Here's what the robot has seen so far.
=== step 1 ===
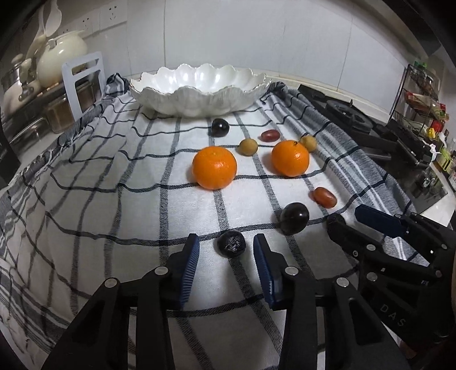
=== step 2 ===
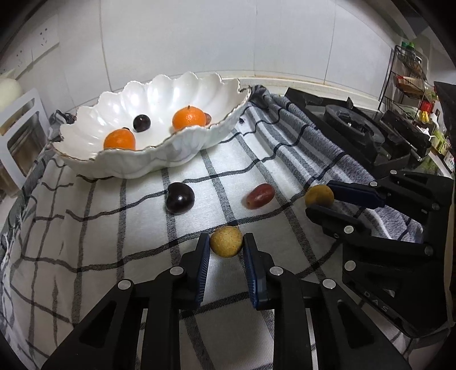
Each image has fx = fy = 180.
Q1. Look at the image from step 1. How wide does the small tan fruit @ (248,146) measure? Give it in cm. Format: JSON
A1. {"value_cm": 2.4}

